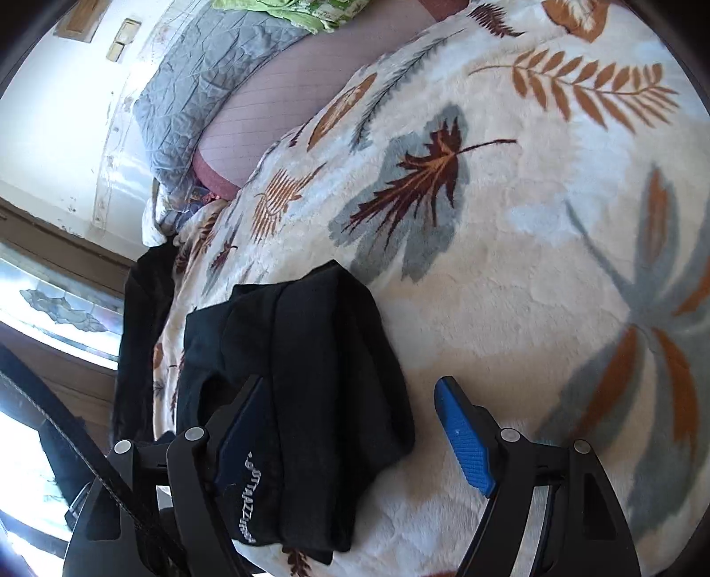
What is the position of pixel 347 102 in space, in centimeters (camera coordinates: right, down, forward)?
(-0.7, -30.4, 32.7)

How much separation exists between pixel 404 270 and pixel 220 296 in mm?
313

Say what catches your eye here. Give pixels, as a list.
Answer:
- white wall [53,111]
- grey quilted pillow [213,76]

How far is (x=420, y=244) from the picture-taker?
154mm

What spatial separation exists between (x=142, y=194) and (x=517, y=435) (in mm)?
1424

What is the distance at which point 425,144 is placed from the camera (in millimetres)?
178

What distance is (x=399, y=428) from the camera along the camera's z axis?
0.113m

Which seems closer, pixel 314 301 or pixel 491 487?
pixel 491 487

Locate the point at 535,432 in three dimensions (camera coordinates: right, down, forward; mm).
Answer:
(71, 49, 79)

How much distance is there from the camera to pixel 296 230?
0.273 m

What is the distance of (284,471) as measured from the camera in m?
0.118

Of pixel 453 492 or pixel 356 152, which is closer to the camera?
pixel 453 492

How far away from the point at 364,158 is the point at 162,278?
2.666 ft

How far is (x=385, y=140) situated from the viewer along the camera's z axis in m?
0.216

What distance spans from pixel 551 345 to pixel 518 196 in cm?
7.8

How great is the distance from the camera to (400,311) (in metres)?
0.148

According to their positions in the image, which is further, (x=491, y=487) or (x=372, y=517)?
(x=372, y=517)

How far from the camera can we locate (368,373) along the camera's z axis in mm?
126
